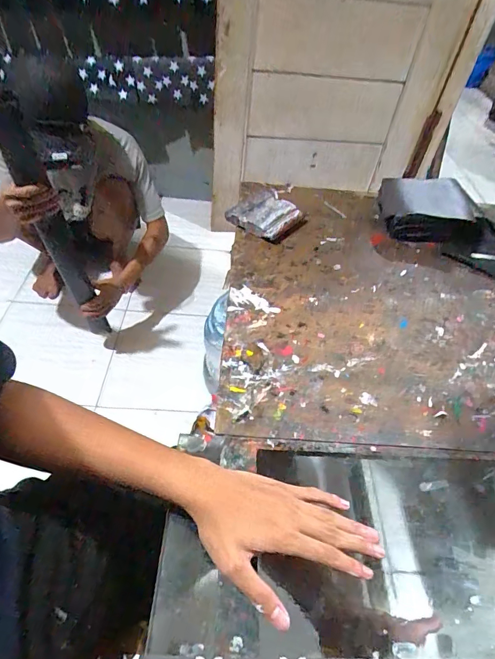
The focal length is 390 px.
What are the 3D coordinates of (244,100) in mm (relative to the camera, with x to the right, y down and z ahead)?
(-9, -708, 1214)

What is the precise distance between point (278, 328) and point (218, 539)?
0.989 feet

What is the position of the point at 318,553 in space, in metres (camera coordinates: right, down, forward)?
(0.065, 0.203, 0.357)

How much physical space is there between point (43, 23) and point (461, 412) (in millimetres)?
1362

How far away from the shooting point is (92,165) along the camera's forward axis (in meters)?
1.071

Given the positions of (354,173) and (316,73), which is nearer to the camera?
(316,73)

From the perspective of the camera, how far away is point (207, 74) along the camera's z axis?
1.173 m

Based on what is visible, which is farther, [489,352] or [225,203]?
[225,203]

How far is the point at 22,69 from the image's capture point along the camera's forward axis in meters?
1.088

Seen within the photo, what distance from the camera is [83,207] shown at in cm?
115.7

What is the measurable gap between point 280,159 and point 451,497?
149.6cm

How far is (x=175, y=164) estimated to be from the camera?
1.561 metres

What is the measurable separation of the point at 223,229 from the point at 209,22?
0.764 meters

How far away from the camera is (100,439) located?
0.382m

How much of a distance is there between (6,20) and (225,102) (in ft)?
2.031

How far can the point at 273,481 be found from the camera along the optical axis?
0.411 m

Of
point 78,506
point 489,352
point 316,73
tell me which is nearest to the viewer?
point 78,506

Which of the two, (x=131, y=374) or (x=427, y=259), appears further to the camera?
(x=131, y=374)

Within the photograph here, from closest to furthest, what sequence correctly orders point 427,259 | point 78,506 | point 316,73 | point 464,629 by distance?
point 464,629, point 78,506, point 427,259, point 316,73

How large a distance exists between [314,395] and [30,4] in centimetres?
125.0

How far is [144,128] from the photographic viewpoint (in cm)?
144.1

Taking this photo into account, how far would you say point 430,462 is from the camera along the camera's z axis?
0.460 meters

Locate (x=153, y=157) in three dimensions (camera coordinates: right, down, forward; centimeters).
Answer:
(-37.2, -68.3, 155.9)
